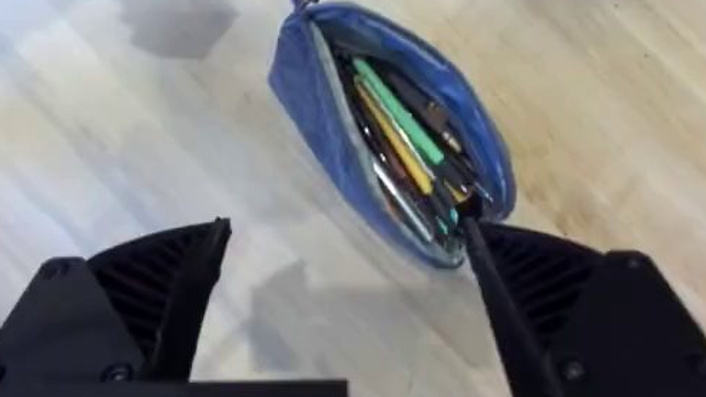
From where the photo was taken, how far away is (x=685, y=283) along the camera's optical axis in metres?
0.464

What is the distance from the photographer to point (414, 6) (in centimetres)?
47.2

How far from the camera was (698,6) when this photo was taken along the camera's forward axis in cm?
49.5

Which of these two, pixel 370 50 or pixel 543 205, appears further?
pixel 543 205

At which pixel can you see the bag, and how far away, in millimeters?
[305, 93], 411 millimeters

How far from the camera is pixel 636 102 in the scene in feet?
1.572

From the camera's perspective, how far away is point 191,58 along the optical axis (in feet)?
1.480

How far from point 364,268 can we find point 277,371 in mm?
110

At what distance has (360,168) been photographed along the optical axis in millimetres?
369

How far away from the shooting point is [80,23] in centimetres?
44.7

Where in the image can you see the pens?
(400, 129)

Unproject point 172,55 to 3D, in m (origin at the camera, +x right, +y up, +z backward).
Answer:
(-0.157, 0.125, -0.450)

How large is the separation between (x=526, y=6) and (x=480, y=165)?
17.6 centimetres

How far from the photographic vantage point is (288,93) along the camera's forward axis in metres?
0.430

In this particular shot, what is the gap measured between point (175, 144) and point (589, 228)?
0.365 m

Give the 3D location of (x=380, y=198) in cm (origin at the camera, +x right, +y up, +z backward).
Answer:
(1.8, 0.0, -35.9)

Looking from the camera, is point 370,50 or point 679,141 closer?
point 370,50

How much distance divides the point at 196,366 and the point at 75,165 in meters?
0.195

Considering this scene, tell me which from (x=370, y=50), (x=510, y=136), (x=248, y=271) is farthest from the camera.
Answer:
(x=510, y=136)
